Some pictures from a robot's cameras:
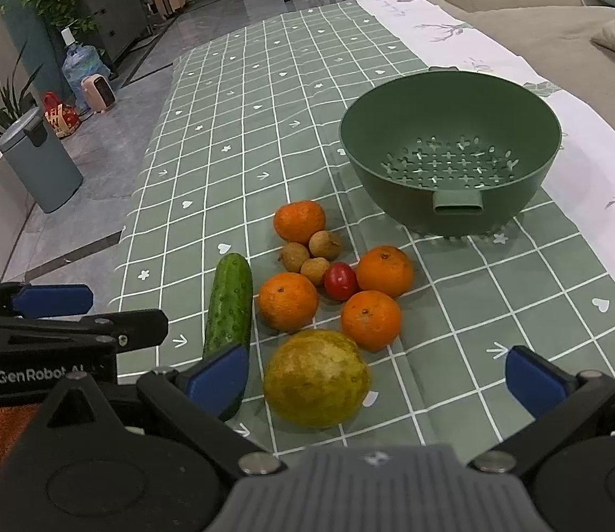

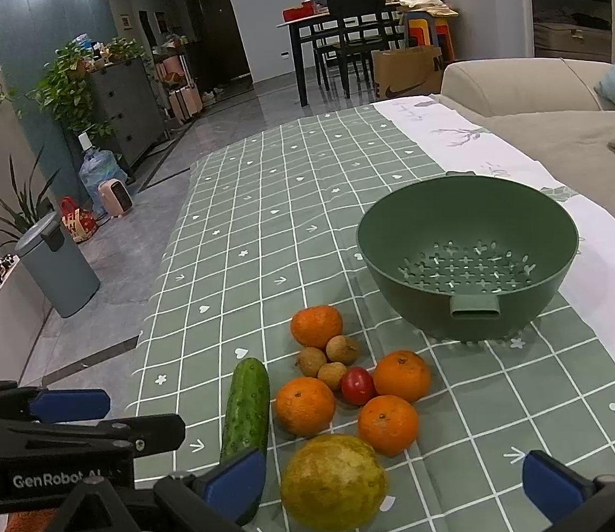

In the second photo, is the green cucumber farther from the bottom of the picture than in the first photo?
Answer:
no
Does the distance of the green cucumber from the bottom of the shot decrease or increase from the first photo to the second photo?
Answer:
decrease
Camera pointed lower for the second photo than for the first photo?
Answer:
no
